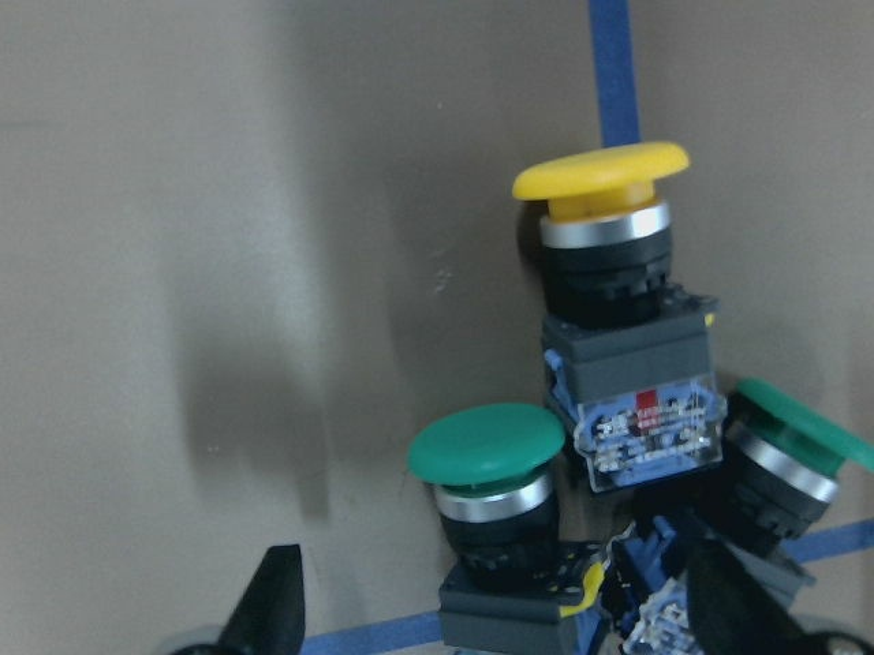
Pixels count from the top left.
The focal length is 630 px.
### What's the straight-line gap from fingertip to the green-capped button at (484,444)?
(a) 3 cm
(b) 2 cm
(a)

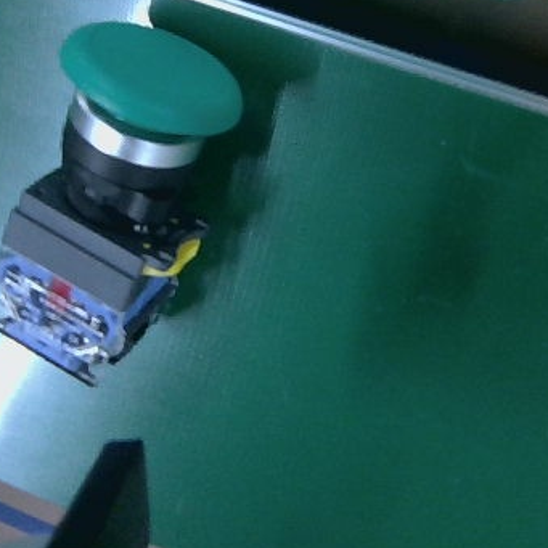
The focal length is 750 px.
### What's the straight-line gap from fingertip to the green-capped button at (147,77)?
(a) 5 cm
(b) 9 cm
(b)

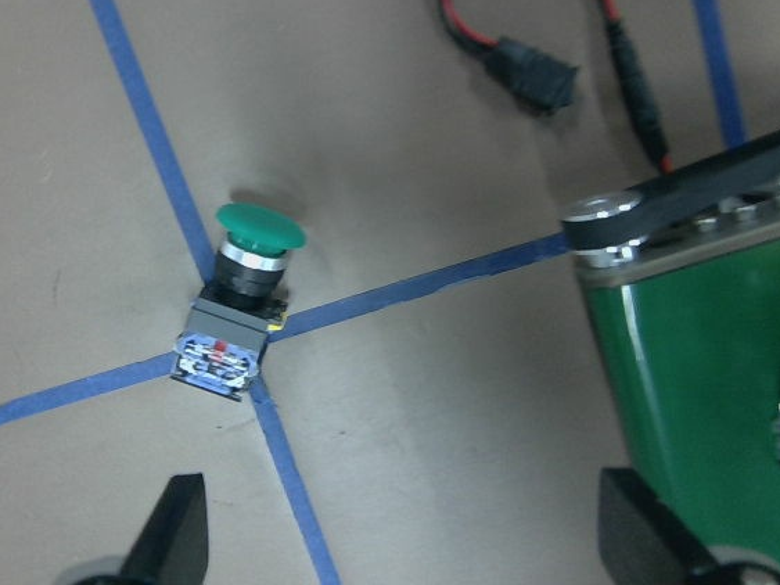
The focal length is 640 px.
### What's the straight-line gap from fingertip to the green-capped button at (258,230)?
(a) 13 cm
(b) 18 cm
(a)

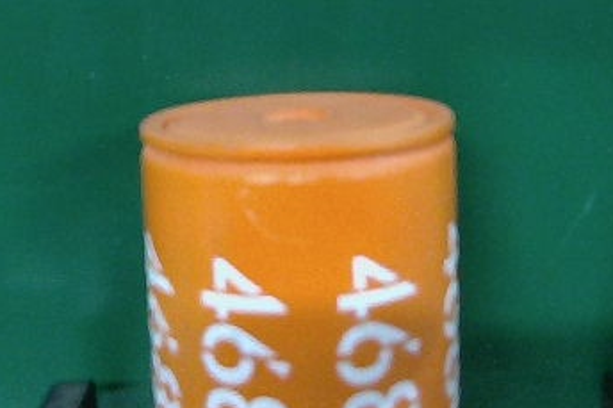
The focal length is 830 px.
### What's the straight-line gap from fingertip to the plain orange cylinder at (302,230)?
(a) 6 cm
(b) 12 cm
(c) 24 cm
(a)

